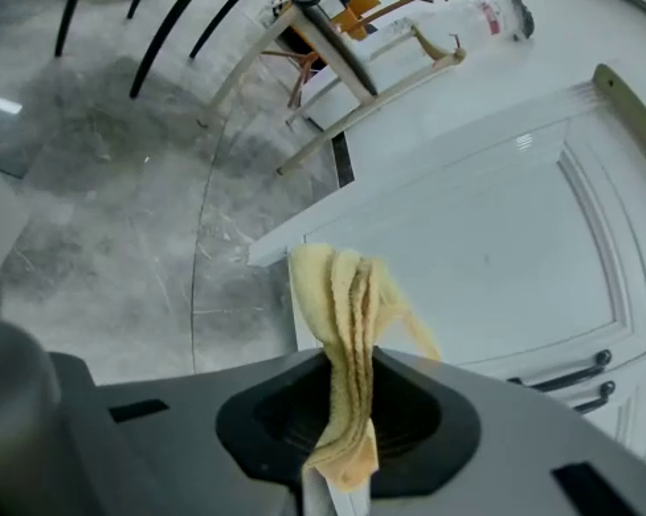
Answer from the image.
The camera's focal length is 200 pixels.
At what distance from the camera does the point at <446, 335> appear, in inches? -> approx. 7.7 inches
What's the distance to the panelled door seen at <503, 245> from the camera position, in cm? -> approx. 16.3 centimeters
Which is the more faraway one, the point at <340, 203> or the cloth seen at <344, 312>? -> the point at <340, 203>
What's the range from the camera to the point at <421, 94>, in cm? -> approx. 75.1 centimeters
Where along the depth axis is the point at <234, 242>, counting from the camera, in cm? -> approx. 49.2 centimeters
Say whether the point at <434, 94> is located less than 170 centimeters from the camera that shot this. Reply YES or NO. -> YES
